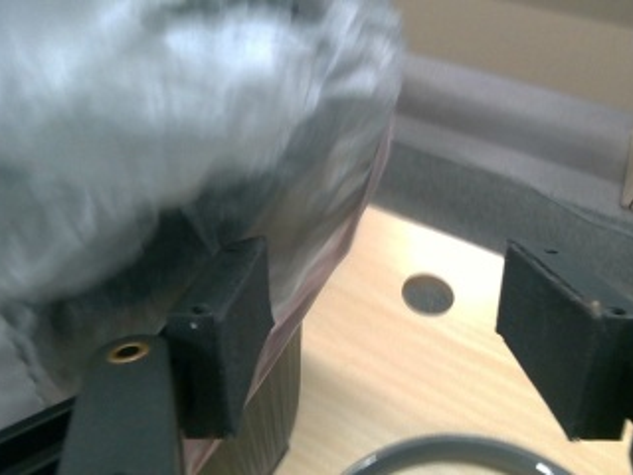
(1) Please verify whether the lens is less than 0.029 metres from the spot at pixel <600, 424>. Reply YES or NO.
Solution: NO
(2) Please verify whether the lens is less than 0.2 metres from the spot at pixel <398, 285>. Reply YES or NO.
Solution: NO
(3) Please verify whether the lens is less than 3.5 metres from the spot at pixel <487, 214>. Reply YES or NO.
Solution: YES
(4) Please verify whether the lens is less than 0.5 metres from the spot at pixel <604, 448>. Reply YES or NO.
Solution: YES
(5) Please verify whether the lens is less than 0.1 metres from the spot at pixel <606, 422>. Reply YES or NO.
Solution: YES
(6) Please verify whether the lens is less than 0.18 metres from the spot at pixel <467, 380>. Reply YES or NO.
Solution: NO
